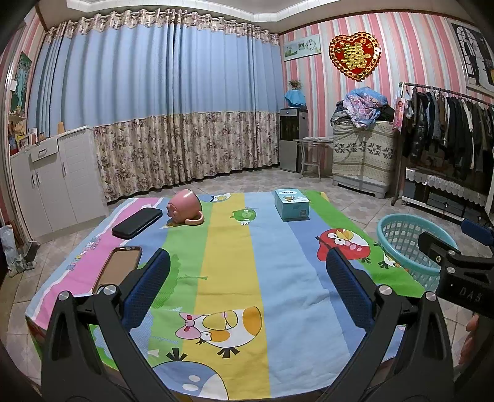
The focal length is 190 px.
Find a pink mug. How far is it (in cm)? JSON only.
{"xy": [184, 208], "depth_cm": 45.5}
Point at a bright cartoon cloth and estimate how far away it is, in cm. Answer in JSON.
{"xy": [362, 104], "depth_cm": 166.0}
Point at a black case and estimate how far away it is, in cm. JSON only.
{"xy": [129, 228], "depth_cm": 41.0}
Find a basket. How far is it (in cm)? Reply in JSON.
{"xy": [398, 231], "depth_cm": 40.9}
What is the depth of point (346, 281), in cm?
7.9
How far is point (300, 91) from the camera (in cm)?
266.2
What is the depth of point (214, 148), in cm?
265.6
